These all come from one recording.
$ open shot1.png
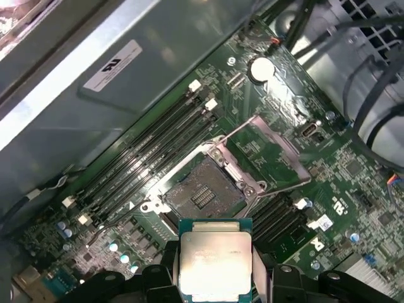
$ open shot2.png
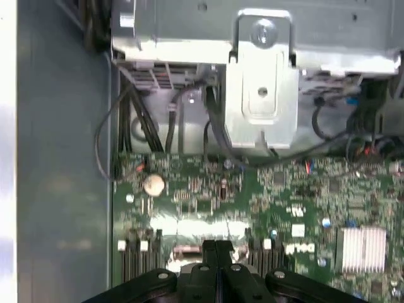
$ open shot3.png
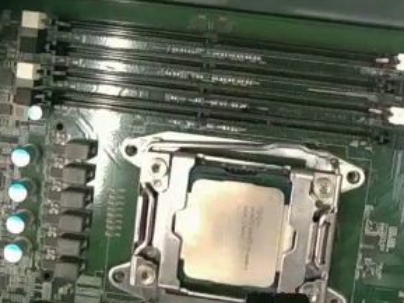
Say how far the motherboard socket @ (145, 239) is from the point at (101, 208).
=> 2.4 centimeters
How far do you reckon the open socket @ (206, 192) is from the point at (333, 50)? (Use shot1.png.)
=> 18.0 centimeters
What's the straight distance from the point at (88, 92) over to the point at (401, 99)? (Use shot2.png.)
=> 22.5 centimeters
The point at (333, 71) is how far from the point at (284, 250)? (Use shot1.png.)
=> 17.1 centimeters
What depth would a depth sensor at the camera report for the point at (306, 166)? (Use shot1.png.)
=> 23.0 centimeters
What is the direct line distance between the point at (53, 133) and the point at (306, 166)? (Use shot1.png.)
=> 20.2 centimeters
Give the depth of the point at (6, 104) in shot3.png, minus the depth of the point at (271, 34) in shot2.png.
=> 8.4 centimeters
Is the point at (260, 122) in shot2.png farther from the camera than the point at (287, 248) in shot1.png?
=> no
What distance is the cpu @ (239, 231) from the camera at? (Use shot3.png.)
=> 23.4 centimeters
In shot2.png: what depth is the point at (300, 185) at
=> 25.2 centimeters
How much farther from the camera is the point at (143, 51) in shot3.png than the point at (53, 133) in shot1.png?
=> 10.7 centimeters
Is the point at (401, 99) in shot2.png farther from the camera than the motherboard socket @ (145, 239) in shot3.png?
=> no
